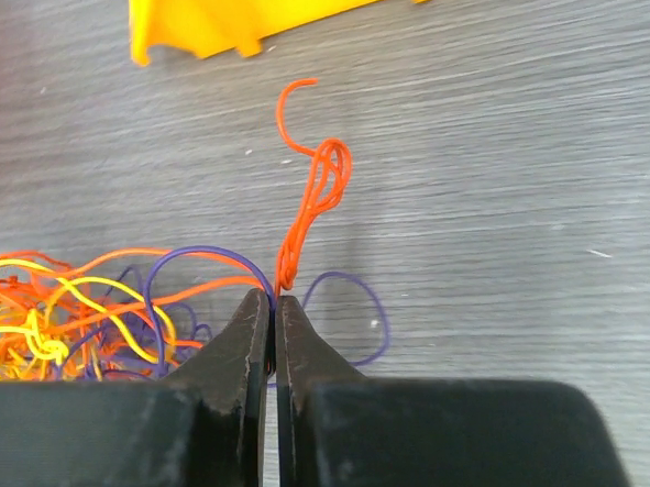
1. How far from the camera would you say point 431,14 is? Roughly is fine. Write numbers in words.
Twenty-four centimetres
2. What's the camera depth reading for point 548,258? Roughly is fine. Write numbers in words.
Twenty-one centimetres
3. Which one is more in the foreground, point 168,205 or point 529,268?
Point 529,268
